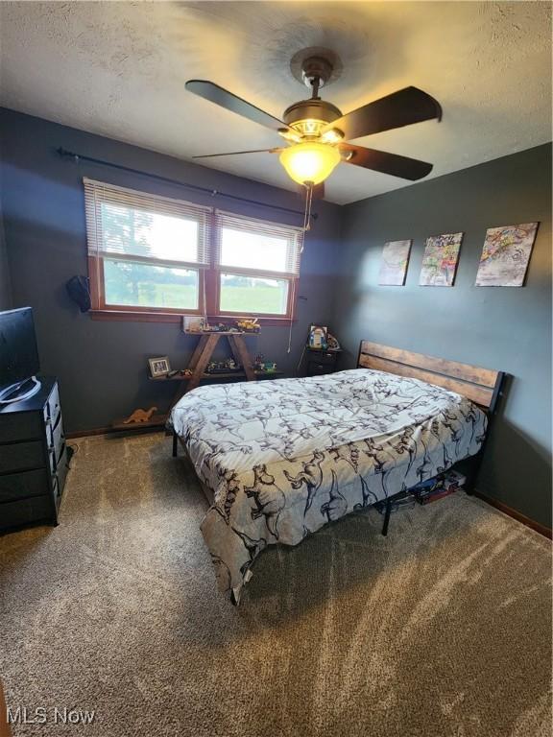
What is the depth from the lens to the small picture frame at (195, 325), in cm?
313.1
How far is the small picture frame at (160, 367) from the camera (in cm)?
307.4
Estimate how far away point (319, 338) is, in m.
3.86
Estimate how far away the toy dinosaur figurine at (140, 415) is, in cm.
304.7
